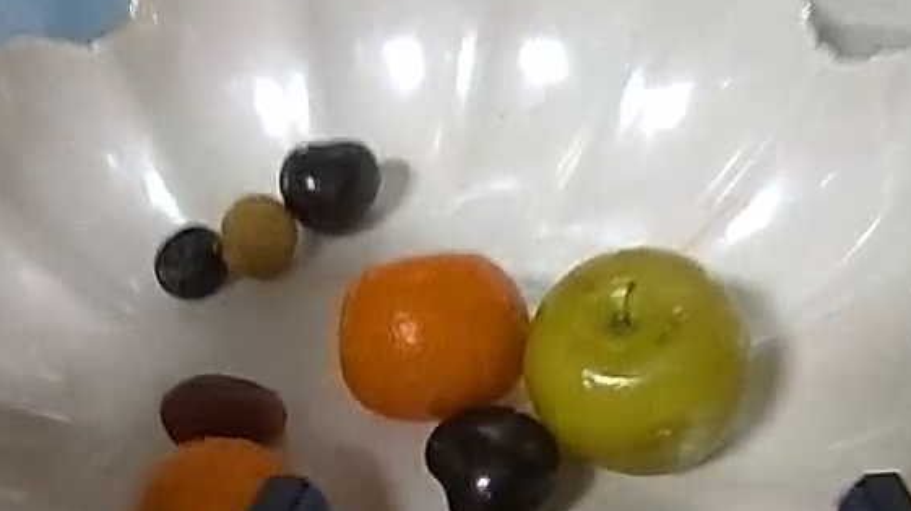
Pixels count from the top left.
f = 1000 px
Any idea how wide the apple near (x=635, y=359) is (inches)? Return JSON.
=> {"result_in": 1.8}
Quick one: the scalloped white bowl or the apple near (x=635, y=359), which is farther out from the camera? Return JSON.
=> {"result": "scalloped white bowl"}
